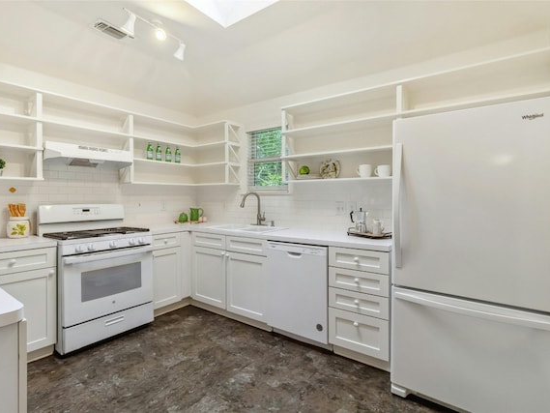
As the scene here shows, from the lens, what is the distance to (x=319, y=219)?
3.29 metres

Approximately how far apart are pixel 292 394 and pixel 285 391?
54mm

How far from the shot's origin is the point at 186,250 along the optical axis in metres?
3.53

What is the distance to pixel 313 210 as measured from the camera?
3335 mm

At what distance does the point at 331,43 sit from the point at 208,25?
1117 mm

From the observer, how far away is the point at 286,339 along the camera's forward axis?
9.24 ft

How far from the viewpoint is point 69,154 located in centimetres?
264

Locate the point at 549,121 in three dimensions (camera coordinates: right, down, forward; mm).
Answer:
(1370, -425, 1544)

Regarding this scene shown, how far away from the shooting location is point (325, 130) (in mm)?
3178

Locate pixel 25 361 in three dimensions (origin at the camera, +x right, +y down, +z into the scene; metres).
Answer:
(-0.85, 0.52, 0.99)

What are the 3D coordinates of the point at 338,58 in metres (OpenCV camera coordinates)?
(0.61, -1.43, 2.93)

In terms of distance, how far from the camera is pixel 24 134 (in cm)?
277

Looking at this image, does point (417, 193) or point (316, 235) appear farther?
point (316, 235)

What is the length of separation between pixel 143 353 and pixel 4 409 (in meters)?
1.72

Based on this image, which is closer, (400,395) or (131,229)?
(400,395)

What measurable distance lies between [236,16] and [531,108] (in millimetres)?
2254

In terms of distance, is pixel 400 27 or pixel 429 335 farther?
pixel 400 27

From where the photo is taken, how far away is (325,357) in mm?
2503

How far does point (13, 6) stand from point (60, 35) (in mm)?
359

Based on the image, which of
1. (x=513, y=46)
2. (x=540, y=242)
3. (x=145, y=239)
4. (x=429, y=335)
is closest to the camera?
(x=540, y=242)

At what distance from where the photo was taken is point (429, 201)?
1862 millimetres

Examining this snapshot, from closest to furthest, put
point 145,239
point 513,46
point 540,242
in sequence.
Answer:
point 540,242 < point 513,46 < point 145,239

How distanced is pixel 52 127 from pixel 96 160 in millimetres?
584
